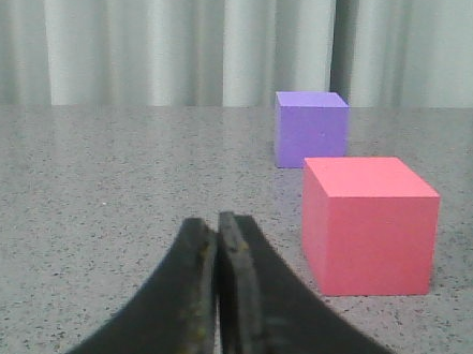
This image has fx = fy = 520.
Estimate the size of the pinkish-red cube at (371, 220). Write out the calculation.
Actual size ≈ 8.1 cm
Edges: (371, 158), (371, 294)
Size in the image = 294 - 158 = 136 px
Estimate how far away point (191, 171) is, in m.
0.48
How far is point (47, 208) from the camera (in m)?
0.40
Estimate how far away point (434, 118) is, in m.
0.66
